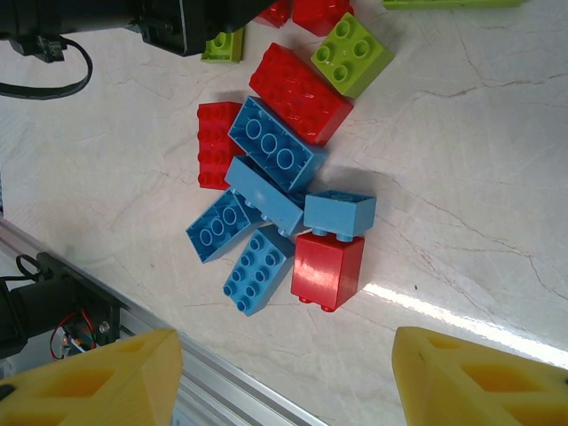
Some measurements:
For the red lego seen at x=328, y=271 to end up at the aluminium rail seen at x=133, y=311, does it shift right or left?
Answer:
left
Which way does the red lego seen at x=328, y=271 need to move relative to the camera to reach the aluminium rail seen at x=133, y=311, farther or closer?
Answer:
farther
